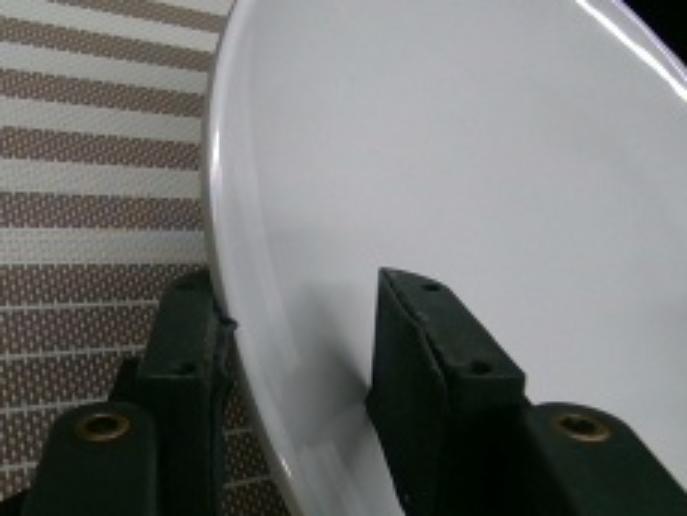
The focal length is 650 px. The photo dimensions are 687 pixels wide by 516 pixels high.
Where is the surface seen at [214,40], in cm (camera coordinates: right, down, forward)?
(-4.9, -8.2, 24.5)

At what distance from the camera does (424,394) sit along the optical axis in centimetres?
8.2

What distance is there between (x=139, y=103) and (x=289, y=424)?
0.151m

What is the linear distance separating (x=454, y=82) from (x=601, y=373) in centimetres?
8.2

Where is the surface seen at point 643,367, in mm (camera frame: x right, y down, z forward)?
(77, 29, 180)

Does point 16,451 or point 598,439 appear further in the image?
point 16,451

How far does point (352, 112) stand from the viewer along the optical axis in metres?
0.139

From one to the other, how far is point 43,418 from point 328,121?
0.090 meters

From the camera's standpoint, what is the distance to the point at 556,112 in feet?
0.638

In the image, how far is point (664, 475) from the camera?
0.217 ft

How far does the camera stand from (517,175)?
179 millimetres

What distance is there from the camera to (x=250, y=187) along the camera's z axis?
0.102 meters

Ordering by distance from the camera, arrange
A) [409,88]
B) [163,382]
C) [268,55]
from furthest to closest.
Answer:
[409,88] → [268,55] → [163,382]

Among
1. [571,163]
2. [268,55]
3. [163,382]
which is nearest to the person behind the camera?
[163,382]

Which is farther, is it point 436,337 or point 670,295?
point 670,295

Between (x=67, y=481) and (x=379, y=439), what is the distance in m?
0.051

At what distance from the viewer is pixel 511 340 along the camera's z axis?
0.154 metres

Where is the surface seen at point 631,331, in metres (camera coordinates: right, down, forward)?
(0.075, 0.020, 0.184)

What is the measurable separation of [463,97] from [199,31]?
0.386 feet

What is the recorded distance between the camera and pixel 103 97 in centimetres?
19.8

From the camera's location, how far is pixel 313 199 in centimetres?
11.8

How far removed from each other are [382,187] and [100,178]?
89 millimetres

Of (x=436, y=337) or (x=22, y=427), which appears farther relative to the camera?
(x=22, y=427)
